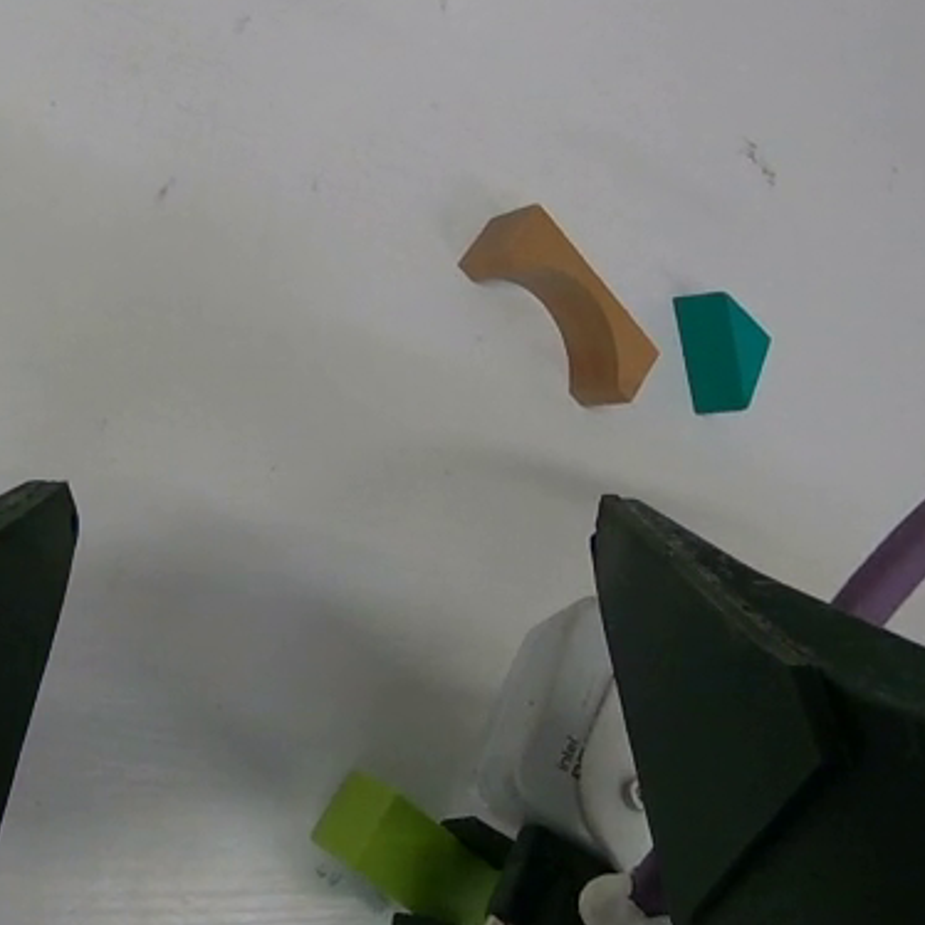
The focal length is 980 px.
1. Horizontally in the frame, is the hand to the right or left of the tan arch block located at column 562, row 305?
left
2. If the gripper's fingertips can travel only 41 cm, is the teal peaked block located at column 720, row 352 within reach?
yes
